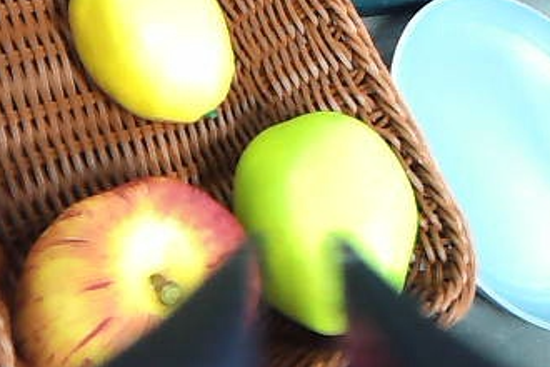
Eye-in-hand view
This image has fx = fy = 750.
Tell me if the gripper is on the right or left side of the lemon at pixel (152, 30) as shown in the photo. right
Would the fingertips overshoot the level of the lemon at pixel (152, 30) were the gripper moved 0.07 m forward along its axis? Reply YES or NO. NO
